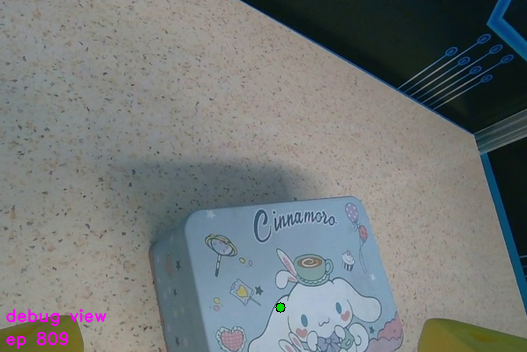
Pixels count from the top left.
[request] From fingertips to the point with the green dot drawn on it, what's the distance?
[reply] ~5.2 inches.
